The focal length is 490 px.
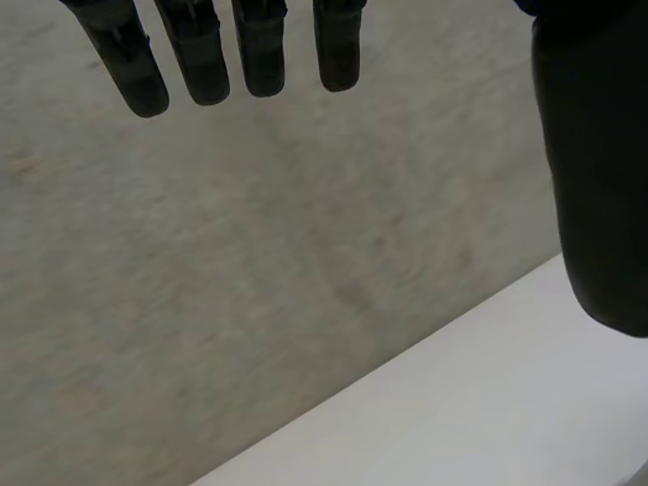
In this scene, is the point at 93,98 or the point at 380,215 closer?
the point at 93,98

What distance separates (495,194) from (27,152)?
0.612 meters

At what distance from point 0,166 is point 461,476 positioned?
554mm

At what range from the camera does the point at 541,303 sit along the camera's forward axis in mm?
621

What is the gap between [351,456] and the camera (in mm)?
477

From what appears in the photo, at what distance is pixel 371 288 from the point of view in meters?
0.657

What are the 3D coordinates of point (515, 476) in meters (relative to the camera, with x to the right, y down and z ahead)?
(0.149, 0.182, 0.369)

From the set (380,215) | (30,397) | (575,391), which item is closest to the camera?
(575,391)

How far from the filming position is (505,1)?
754mm

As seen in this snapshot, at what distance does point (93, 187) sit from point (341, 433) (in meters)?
0.390

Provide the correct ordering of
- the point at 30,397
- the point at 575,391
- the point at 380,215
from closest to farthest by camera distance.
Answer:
the point at 575,391, the point at 30,397, the point at 380,215

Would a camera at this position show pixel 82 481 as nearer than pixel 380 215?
Yes

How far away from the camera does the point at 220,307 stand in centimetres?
59.6

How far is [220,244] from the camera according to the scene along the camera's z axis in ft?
1.970

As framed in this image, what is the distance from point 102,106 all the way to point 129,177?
8.6 centimetres

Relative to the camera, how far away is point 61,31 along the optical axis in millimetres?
559

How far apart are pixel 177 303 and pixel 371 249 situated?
0.258 m

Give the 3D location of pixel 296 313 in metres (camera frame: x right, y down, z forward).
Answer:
(-0.035, 0.090, 0.624)

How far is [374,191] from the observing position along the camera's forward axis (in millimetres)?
666

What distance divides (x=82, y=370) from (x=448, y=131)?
566 mm

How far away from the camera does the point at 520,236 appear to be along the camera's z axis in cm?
73.5

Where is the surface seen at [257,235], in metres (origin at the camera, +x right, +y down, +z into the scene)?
(-0.082, -0.009, 0.615)

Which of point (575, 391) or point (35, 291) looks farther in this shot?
point (35, 291)
